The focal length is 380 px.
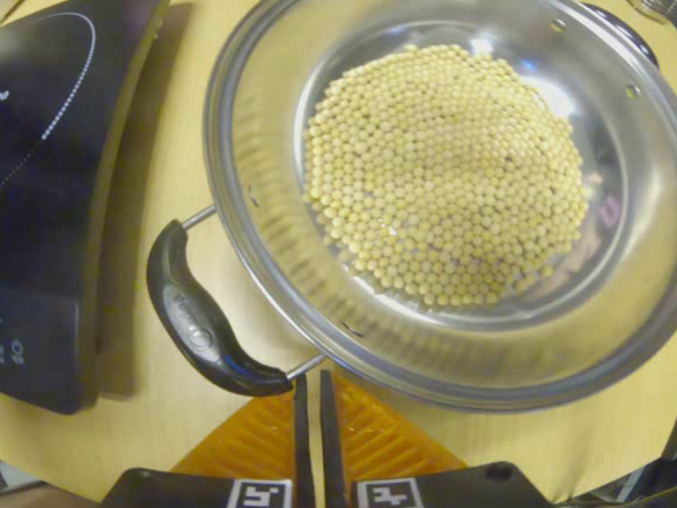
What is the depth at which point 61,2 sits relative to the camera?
18.2 centimetres

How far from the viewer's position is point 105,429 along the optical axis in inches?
7.15

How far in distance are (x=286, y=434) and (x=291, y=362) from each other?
97mm

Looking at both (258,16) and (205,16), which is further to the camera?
(205,16)

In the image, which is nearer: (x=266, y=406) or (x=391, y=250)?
(x=266, y=406)

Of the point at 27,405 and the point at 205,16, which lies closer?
the point at 27,405

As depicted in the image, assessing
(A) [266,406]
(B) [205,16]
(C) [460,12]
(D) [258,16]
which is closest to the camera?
(A) [266,406]

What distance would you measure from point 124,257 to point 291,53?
0.176m

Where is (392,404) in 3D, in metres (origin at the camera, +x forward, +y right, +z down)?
(0.190, 0.031, 0.095)

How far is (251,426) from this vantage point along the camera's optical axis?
0.342ft

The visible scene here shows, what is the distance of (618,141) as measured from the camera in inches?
7.54

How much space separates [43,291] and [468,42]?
0.331 metres

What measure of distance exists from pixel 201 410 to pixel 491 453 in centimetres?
17.5

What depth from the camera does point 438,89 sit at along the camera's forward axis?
8.62 inches

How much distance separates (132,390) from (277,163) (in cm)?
17.8

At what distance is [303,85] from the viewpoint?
20.9 cm

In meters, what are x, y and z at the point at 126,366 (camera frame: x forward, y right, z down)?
(0.191, -0.127, 0.081)

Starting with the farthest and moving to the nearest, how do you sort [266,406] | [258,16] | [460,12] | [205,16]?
[205,16] → [460,12] → [258,16] → [266,406]

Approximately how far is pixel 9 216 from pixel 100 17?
181mm

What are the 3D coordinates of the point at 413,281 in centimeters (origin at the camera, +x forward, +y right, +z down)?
(19.6, 4.1, 1.7)

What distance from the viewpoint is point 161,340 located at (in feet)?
0.639

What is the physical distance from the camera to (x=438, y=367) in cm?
15.2

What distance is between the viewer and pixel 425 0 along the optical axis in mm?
201
